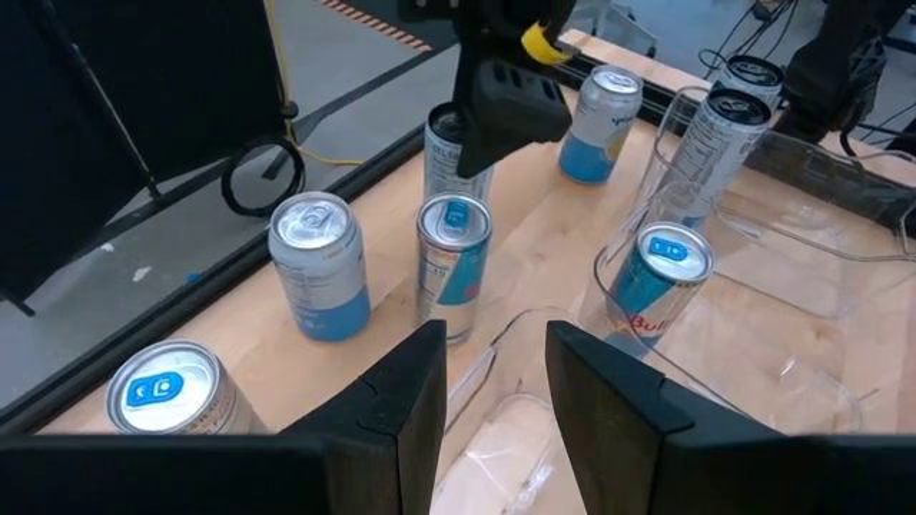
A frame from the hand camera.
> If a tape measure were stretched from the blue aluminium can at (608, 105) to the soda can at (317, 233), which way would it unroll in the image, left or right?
left
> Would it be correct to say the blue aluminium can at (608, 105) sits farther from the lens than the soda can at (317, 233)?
yes
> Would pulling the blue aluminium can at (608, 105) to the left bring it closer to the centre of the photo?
yes
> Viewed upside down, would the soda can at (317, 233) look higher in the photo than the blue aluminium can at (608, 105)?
yes
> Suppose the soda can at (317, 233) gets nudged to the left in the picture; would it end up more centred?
no
